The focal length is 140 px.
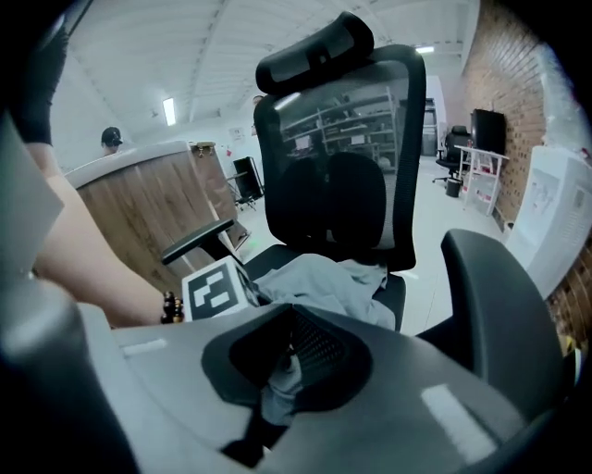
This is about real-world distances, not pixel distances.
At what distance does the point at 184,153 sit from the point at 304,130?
91.3 cm

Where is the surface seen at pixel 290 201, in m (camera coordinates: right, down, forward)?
(-0.029, -0.096, 0.421)

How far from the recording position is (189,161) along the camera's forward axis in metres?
0.76

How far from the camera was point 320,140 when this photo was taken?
0.30 m

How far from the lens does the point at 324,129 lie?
0.29 meters

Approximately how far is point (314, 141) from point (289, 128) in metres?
0.09

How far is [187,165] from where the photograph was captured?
0.75 metres

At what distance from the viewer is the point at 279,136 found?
356 mm

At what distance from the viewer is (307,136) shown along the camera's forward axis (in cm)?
31.8

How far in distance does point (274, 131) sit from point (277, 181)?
15.1cm

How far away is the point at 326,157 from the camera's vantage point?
0.31 meters

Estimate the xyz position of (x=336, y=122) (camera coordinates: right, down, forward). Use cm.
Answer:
(8.1, -25.0, 26.8)

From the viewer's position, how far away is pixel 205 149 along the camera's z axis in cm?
101.1

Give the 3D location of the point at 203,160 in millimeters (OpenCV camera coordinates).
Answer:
(-847, -628, 1008)

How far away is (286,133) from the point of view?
343 mm

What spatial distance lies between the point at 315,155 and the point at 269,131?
174mm
